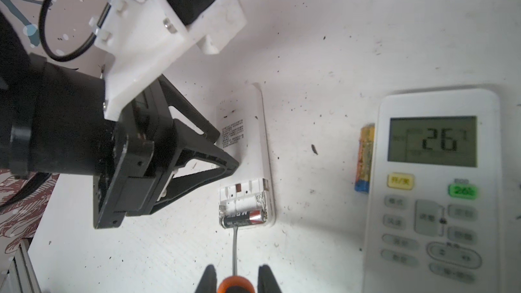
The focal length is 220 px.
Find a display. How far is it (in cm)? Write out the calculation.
Pixel: (429, 140)
Edge pixels: (432, 117), (432, 164)
Size in the image = 164 − 117 = 47 px
Physical size ≈ 2.6 cm
Depth = focal length × physical size ÷ size in the image = 220 × 2.6 ÷ 47 = 12.2 cm
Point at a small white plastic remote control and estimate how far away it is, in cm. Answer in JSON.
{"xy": [431, 290], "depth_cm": 10.7}
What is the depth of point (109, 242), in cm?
30.7
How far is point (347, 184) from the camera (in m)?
0.155
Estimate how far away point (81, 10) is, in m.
0.539
